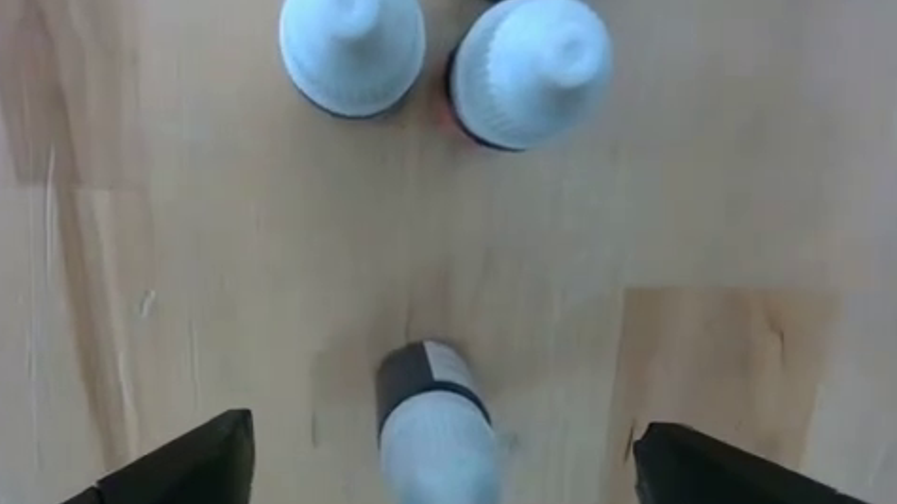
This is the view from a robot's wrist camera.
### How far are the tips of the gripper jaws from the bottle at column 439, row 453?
Something like 27 millimeters.

